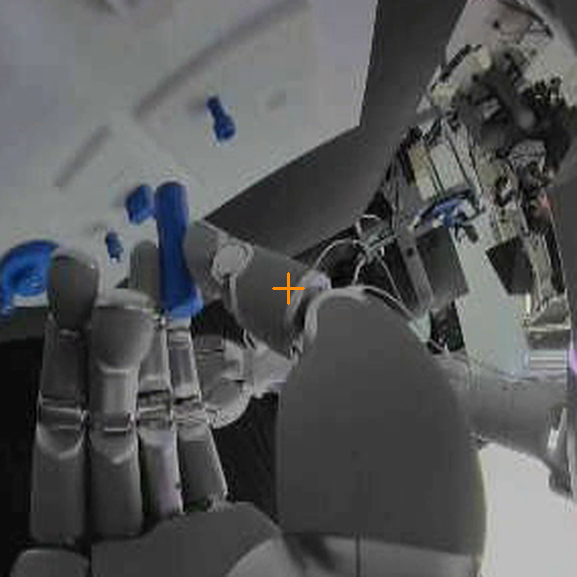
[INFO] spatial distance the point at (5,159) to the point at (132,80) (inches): 3.1
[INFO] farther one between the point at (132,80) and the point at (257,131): point at (257,131)
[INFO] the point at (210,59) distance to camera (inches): 5.2
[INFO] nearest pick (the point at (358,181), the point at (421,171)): point at (358,181)
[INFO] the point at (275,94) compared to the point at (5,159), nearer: point at (5,159)
